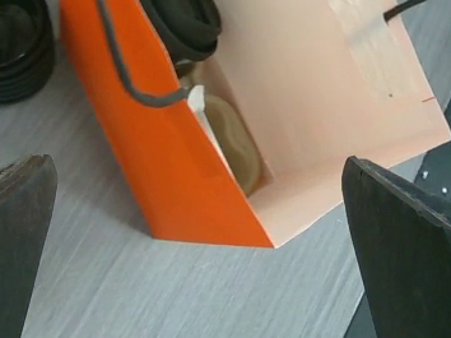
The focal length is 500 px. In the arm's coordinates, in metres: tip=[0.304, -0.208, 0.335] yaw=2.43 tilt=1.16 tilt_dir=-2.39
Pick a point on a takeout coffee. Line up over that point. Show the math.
Takeout coffee: pixel (177, 8)
Where the gripper would land: (114, 217)
Offset right in the image ≈ 0.028 m
Offset up in the image ≈ 0.143 m
Image right, in the arm's axes = (cos(yaw), sin(yaw)) = (cos(2.43), sin(2.43)) = (-0.757, 0.653)
Image up, in the arm's axes = (-sin(yaw), cos(yaw)) = (-0.653, -0.757)
Move = offset right × image right + offset up × image up = 0.028 × (-0.757, 0.653) + 0.143 × (-0.653, -0.757) = (-0.115, -0.090) m
New position = tip + move = (0.304, -0.208) + (-0.115, -0.090) = (0.189, -0.298) m
Distance to move = √((-0.115)² + (-0.090)²) = 0.146 m
Lined up before the move (within 0.02 m)? 0.146 ≥ 0.02, so no
